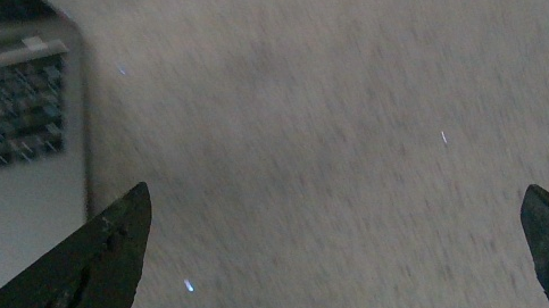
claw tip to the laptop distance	14in
